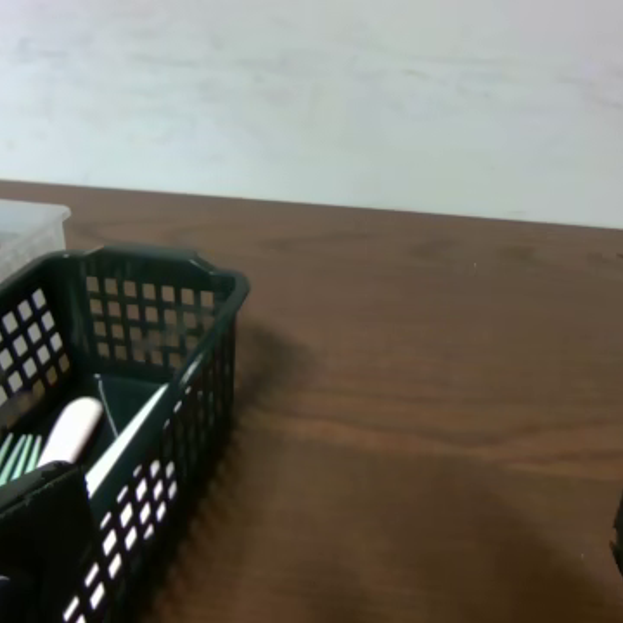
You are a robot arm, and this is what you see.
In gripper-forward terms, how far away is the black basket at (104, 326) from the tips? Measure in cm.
24

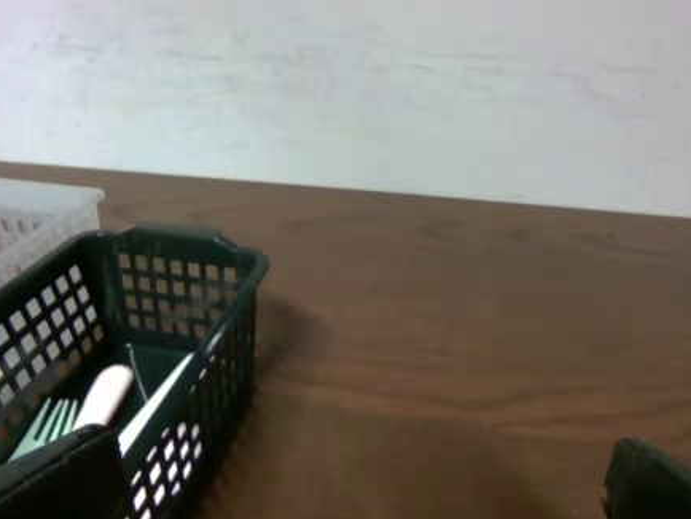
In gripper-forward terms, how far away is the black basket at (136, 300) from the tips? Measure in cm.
24

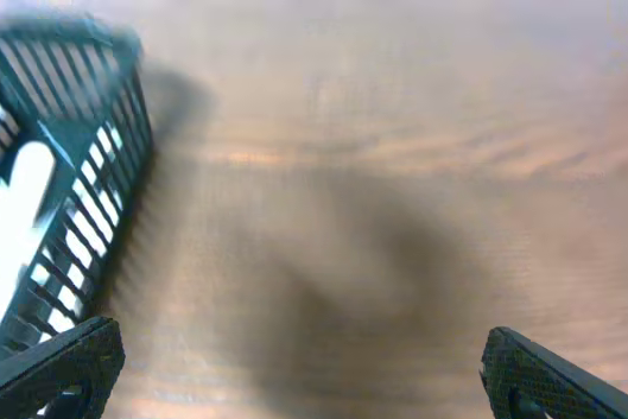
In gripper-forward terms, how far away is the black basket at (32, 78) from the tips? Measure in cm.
22

